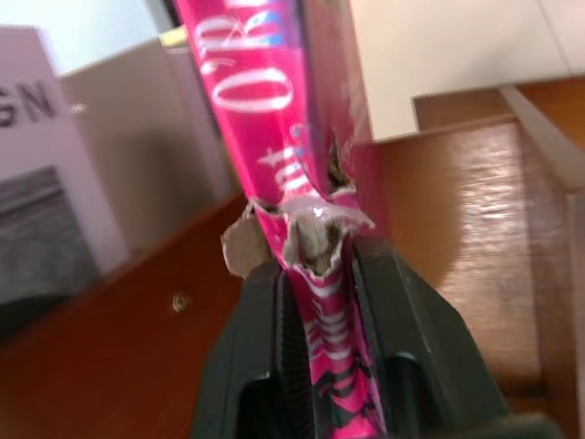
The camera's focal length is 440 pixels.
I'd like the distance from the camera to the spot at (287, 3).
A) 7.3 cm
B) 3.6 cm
A
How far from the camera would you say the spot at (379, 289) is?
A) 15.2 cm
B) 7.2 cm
B
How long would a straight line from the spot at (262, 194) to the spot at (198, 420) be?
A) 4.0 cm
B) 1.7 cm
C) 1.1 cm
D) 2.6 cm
A
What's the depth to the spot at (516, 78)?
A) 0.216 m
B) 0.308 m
B
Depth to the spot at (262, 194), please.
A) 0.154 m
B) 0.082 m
B
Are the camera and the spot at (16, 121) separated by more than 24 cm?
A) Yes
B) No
B
